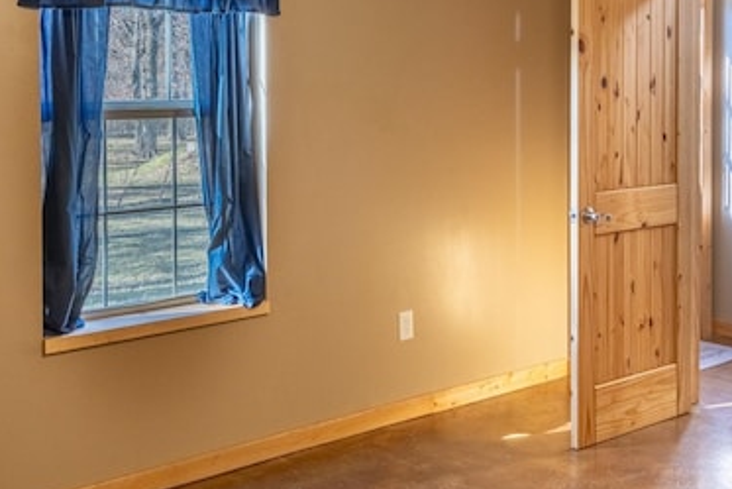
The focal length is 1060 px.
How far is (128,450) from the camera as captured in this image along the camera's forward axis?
3.64 m

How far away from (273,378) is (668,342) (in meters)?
1.69

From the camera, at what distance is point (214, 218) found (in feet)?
12.6

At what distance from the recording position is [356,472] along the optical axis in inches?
154

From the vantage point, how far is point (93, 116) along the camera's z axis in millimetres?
3452

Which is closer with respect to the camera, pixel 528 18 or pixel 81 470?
pixel 81 470

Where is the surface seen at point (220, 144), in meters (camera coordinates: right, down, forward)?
(-0.52, -0.36, 3.79)

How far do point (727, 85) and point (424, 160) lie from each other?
230cm

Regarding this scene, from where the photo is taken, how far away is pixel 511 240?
4835mm

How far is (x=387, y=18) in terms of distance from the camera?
421cm

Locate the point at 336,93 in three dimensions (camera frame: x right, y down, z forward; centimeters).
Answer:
(-11, -58, 407)

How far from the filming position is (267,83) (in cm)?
386

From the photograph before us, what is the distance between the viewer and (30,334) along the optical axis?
3370 mm

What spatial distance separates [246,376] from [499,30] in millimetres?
1914

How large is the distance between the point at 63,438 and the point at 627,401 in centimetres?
219

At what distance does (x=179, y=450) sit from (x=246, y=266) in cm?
69

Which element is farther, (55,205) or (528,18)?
(528,18)

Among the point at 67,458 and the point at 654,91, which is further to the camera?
the point at 654,91

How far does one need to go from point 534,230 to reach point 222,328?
174 cm

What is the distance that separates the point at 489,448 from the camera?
4.14 meters

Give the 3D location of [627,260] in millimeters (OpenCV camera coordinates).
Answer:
(1050, 62, 4257)
